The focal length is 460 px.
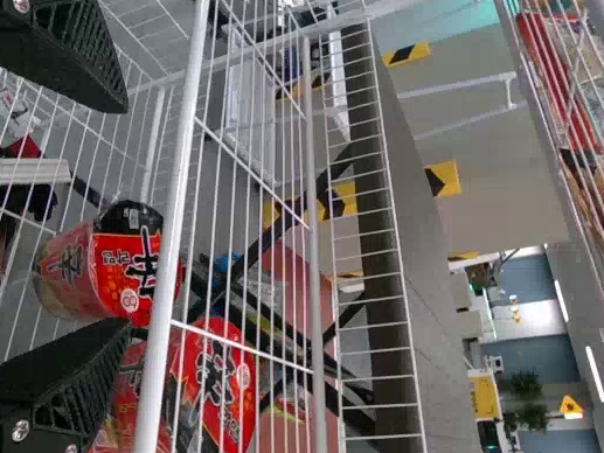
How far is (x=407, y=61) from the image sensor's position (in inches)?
76.01

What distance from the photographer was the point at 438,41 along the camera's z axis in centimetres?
190.2

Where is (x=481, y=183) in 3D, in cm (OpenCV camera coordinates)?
(65.1, -15.5, 165.6)

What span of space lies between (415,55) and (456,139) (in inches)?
19.45

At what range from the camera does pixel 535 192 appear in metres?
1.697

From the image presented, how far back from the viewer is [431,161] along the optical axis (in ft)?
5.551

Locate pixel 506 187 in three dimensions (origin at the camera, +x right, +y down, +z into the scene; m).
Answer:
(0.748, -0.144, 1.670)

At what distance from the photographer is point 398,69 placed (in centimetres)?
193.4

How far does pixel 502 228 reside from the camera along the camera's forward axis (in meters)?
1.937

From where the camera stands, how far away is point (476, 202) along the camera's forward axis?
1768 mm

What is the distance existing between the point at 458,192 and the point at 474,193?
0.231 feet

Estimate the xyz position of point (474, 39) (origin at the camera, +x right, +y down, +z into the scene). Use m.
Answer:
(0.700, -0.762, 1.827)

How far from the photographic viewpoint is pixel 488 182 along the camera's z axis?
5.407ft

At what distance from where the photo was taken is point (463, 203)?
1769mm

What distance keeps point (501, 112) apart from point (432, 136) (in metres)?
0.251
